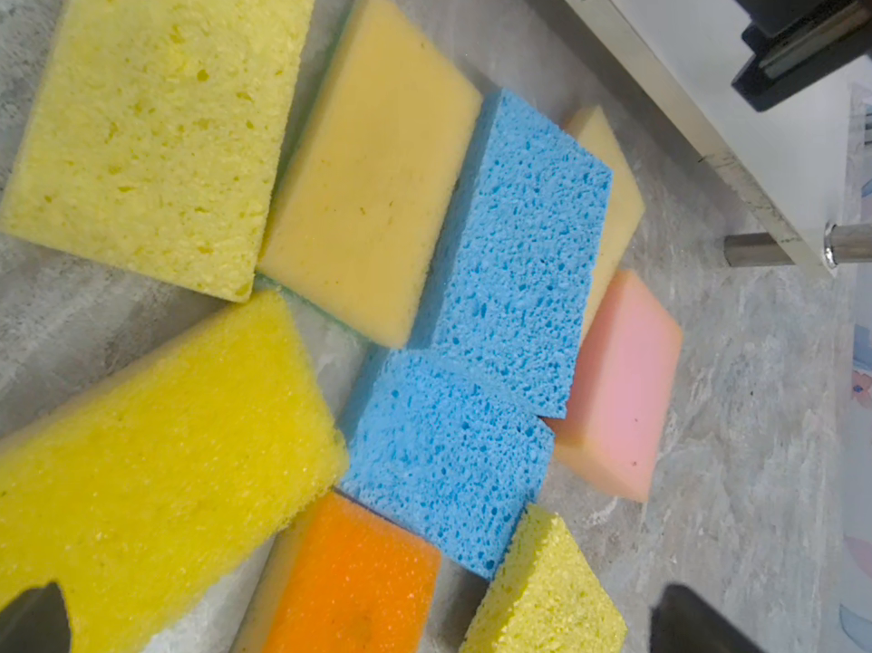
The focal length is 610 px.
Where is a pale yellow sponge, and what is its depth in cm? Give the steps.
Location: (156, 129)
Endpoints: (56, 30), (290, 103)
Size in the image = √((290 − 56)² + (103 − 30)²) = 245 px
Physical size ≈ 7.5 cm
Distance = focal length × physical size ÷ size in the image = 610 × 7.5 ÷ 245 = 18.7 cm
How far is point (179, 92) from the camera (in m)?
0.192
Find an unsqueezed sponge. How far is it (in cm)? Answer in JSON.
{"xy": [452, 454], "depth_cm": 26.6}
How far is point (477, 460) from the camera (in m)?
0.275
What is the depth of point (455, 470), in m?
0.266
